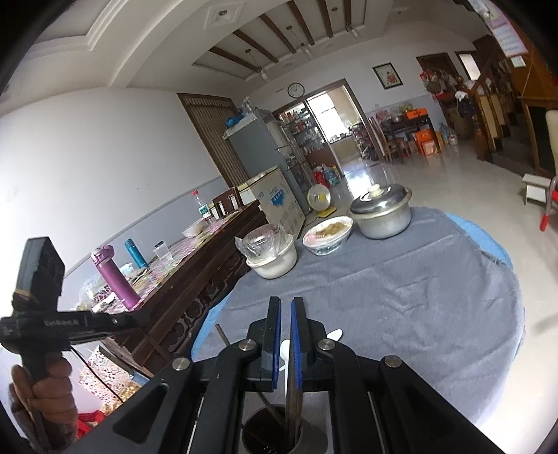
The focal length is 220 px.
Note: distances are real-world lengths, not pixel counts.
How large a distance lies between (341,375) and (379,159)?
16.281 feet

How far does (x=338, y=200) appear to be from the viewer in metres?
3.258

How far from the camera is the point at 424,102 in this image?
3035 millimetres

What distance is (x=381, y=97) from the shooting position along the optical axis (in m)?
3.346

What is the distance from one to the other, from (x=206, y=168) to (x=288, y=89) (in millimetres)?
2993

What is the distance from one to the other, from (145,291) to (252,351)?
724mm

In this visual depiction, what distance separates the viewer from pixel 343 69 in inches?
127.52

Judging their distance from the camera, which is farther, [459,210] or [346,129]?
[346,129]

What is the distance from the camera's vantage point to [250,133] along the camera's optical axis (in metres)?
2.837

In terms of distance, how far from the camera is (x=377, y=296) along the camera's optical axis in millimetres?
421

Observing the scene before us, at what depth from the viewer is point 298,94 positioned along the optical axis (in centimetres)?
380.4

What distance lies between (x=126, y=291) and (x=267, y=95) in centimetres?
490.1

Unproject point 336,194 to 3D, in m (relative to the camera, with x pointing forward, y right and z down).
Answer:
(3.590, 0.944, -0.908)

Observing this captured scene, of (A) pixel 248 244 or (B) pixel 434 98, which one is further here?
(B) pixel 434 98

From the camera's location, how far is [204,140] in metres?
2.513

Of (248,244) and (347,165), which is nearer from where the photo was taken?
(248,244)

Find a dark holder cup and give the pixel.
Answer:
[279, 433]

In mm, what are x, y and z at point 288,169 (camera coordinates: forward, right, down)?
(2967, 81, -1115)
